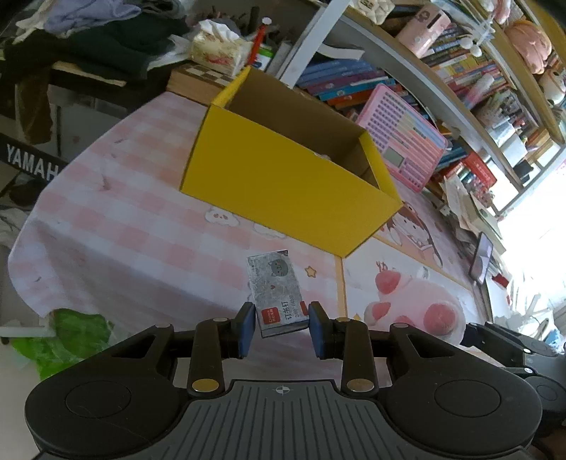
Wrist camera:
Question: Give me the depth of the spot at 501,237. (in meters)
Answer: 0.698

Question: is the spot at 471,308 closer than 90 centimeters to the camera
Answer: Yes

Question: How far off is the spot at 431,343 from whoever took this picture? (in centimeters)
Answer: 7.7

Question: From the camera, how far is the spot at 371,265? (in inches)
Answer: 15.8

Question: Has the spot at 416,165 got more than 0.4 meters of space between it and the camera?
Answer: Yes

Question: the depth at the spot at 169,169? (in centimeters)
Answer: 30.4

